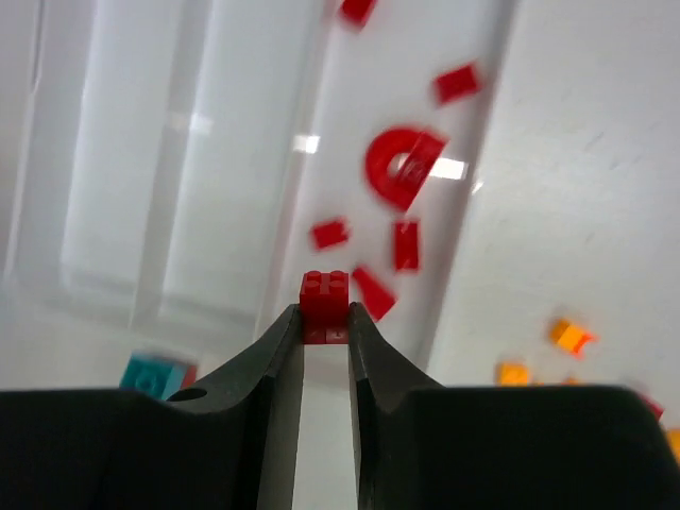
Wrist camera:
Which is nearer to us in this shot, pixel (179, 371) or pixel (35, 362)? Pixel (179, 371).
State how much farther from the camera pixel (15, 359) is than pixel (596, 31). 9 cm.
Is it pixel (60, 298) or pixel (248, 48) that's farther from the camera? Pixel (60, 298).
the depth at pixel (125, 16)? 27 cm.
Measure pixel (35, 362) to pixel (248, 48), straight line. 28 cm.
